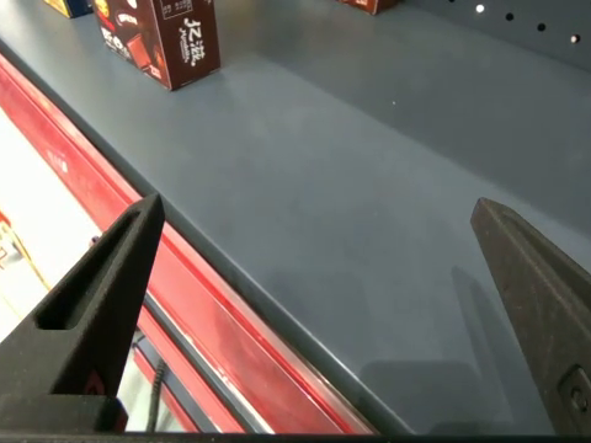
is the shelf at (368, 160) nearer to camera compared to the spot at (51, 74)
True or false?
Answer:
true
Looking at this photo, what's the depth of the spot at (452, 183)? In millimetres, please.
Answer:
223
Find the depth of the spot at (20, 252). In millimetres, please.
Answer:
1196
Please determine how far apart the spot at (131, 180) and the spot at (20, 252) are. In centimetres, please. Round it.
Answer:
122
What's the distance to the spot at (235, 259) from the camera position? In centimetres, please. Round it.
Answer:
19
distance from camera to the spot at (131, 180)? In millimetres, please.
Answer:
228
